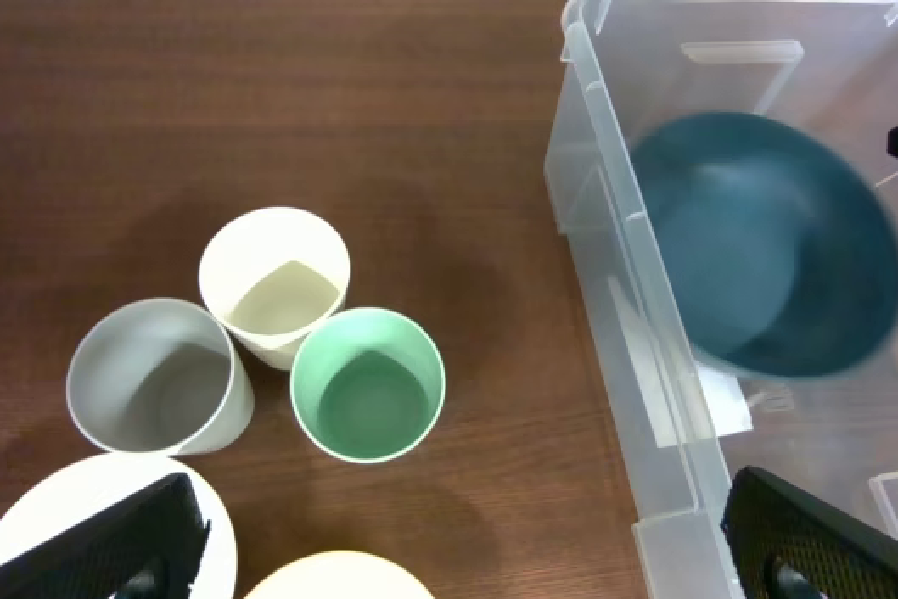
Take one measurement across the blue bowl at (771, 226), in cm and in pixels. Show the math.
True size ≈ 17.9 cm
Edge pixels: (736, 113), (820, 375)
Size in pixels = √((820 - 736)² + (375 - 113)²) = 275 px
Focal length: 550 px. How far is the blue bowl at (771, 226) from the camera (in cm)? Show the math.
Depth = focal length · true size / size in pixels = 550 · 17.9 / 275 = 35.8 cm
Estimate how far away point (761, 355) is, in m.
0.348
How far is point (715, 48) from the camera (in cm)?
35.7
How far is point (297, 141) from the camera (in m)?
0.422
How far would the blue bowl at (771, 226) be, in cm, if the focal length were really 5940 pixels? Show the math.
Depth = focal length · true size / size in pixels = 5940 · 17.9 / 275 = 386.6 cm
